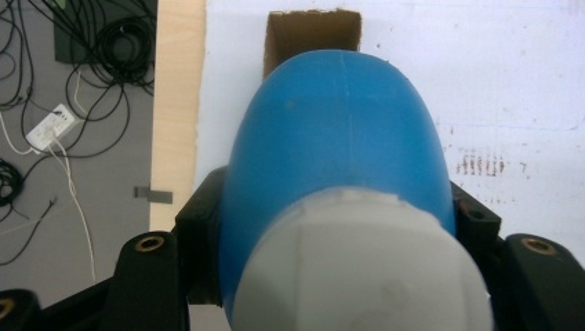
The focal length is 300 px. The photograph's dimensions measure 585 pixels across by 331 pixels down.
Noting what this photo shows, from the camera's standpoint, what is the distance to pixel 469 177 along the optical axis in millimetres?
467

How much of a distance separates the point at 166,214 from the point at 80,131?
0.98 meters

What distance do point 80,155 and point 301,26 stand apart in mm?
1258

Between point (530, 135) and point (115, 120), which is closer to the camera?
point (530, 135)

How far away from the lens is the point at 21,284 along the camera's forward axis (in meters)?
1.28

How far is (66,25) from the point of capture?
3.813 feet

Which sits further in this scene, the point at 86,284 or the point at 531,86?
the point at 86,284

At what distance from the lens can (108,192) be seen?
1230 mm

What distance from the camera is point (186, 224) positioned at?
82 millimetres

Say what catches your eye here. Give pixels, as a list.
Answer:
- white cap (359,269)
- bottle (338,130)

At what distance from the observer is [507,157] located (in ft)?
1.52

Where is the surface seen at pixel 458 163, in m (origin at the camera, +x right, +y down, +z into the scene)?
(0.260, -0.004, 0.468)

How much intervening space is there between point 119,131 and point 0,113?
1.722ft

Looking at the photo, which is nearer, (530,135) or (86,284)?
(530,135)

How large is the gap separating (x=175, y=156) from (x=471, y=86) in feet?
1.61

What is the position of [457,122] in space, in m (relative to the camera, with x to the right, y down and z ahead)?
(0.256, -0.068, 0.464)

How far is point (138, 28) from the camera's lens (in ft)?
3.75

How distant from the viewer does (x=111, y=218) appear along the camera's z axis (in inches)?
48.60
